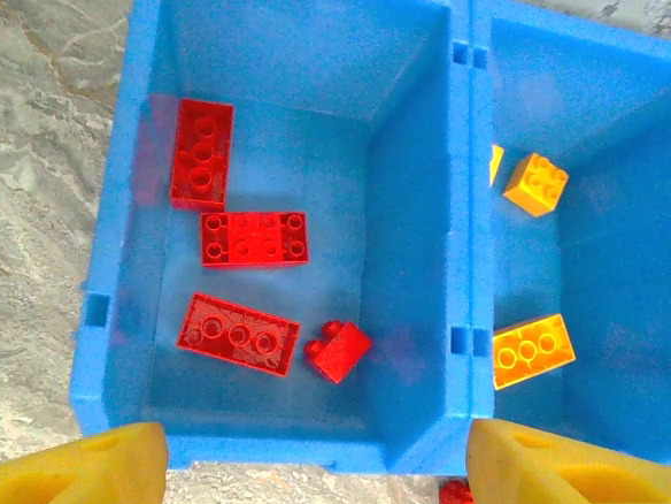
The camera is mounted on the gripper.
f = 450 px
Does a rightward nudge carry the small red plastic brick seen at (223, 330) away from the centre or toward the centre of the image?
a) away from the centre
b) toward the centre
b)

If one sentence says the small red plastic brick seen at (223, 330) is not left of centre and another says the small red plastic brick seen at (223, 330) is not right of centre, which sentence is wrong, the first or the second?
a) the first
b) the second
a)

